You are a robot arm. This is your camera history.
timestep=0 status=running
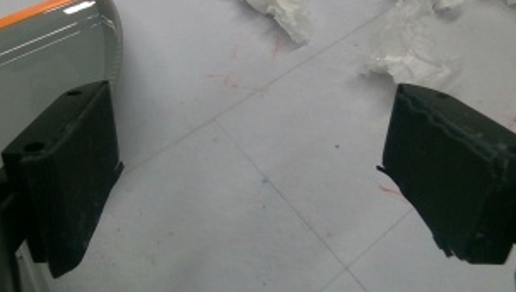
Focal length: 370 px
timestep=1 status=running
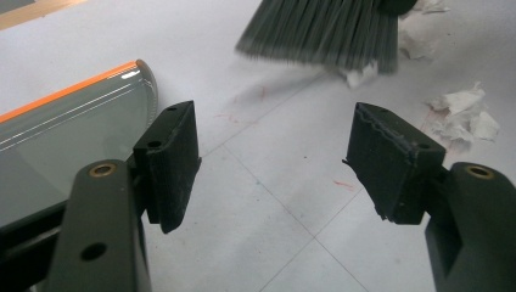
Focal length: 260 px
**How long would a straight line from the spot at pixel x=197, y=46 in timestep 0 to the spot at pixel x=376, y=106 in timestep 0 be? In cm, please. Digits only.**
10.4

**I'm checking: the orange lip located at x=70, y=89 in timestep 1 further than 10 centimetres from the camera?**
Yes

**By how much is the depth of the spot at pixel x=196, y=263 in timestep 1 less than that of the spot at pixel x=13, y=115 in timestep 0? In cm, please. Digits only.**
2.9

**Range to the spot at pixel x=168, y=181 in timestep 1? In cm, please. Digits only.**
8.0

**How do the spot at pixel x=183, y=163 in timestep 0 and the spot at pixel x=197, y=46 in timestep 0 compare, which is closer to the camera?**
spot at pixel x=183, y=163 in timestep 0

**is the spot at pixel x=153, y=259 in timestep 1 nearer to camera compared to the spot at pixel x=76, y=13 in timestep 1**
Yes

